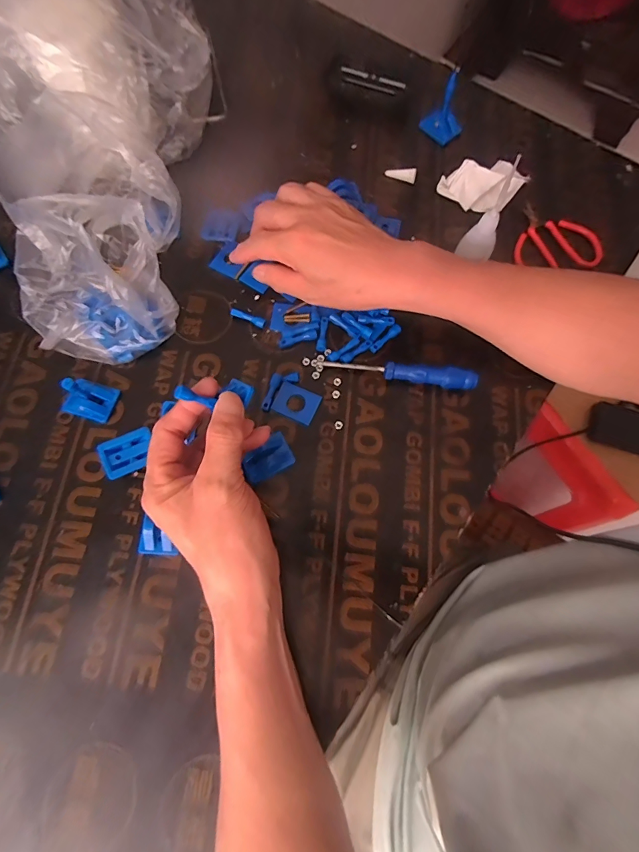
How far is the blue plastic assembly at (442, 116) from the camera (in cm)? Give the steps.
Edge pixels: (458, 70), (419, 129)
Real size ≈ 8.3 cm
Size in pixels = √((458 - 419)² + (129 - 70)²) = 71 px
Focal length ≈ 400 px
Distance from the camera = focal length × real size / size in pixels = 400 × 8.3 / 71 = 46.8 cm
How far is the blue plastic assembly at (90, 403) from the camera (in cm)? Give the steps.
Edge pixels: (60, 383), (119, 401)
Real size ≈ 5.5 cm
Size in pixels = √((119 - 60)² + (401 - 383)²) = 62 px
Distance from the camera = focal length × real size / size in pixels = 400 × 5.5 / 62 = 35.5 cm
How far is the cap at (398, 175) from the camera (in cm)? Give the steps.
Edge pixels: (384, 173), (416, 176)
Real size ≈ 3.8 cm
Size in pixels = √((416 - 384)² + (176 - 173)²) = 32 px
Distance from the camera = focal length × real size / size in pixels = 400 × 3.8 / 32 = 47.5 cm
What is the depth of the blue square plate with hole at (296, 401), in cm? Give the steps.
Edge pixels: (275, 394), (316, 412)
Real size ≈ 4.2 cm
Size in pixels = √((316 - 275)² + (412 - 394)²) = 45 px
Distance from the camera = focal length × real size / size in pixels = 400 × 4.2 / 45 = 37.3 cm
